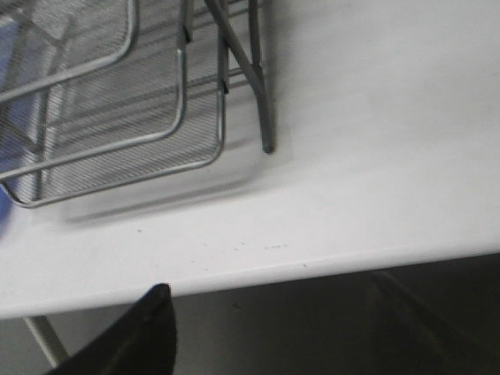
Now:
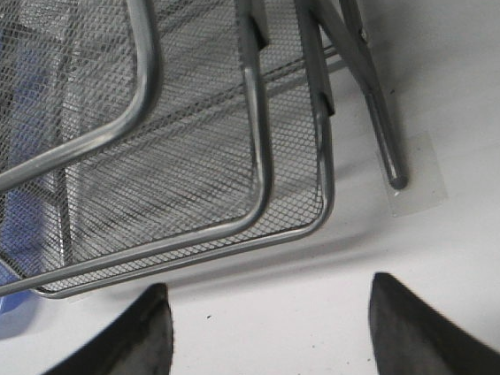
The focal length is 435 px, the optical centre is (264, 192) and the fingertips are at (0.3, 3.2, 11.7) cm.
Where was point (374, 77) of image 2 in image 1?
[263, 89]
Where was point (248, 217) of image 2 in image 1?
[170, 130]
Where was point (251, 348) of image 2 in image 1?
[165, 248]
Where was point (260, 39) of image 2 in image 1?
[187, 38]
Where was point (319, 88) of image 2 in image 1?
[222, 77]
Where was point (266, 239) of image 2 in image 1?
[182, 167]
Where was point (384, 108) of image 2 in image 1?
[266, 107]
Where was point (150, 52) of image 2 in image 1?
[135, 23]
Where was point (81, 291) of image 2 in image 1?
[51, 202]
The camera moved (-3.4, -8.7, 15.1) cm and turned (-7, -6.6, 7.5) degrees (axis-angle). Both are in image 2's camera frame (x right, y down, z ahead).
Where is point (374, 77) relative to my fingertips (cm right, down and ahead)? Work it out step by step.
Same point in image 1: (263, 89)
Lens distortion: small
Corrected for the turn = (263, 89) rotated by (7, 6.6, -7.5) degrees = (297, 28)
Shift in x = 297 - 374 = -77 px
Pixels from centre = 297 - 264 = 33 px
Depth = (focal length * move right - pixels from centre * move ahead) / shift = (435 * (-3.4) - 33 * 15.1) / (-77) = (-1479 - 498.3) / (-77) = -1977.3 / (-77) = 25.7 cm
Right of the camera = (x - centre x) * depth / focal length = (374 - 264) * 25.7 / 435 = 6.5 cm
Down from the camera = (y - centre y) * depth / focal length = (77 - 192) * 25.7 / 435 = -6.8 cm
Offset = (right, down, depth) - fingertips = (6.5, -6.8, 25.7) - (0.3, 3.2, 11.7) = (6.2, -10.0, 14.0) cm
Between the fingers? no
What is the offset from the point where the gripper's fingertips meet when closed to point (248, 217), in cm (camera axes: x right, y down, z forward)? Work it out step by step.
Same point in image 1: (170, 130)
Lens distortion: small
Corrected for the turn = (170, 130) rotated by (7, 6.6, -7.5) degrees = (209, 86)
Shift in y = 86 - 217 = -131 px
Pixels from centre = 86 - 192 = -106 px
Depth = (focal length * move down - pixels from centre * move ahead) / shift = (435 * (-8.7) - (-106) * 15.1) / (-131) = (-3784.5 - (-1600.6)) / (-131) = -2183.9 / (-131) = 16.7 cm
Right of the camera = (x - centre x) * depth / focal length = (248 - 264) * 16.7 / 435 = -0.6 cm
Down from the camera = (y - centre y) * depth / focal length = (217 - 192) * 16.7 / 435 = 1.0 cm
Offset = (right, down, depth) - fingertips = (-0.6, 1.0, 16.7) - (0.3, 3.2, 11.7) = (-0.9, -2.2, 5.0) cm
Between the fingers? no
